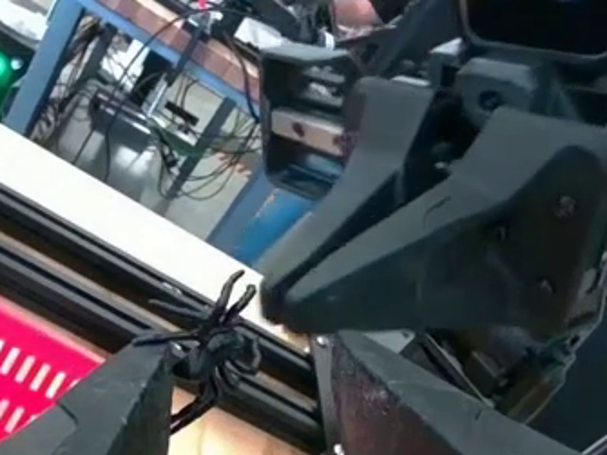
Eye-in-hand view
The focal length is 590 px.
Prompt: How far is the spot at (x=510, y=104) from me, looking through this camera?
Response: 0.179 m

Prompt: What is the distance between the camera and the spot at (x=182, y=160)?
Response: 2.463 m

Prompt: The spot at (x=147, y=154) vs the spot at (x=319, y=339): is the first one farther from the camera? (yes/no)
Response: yes

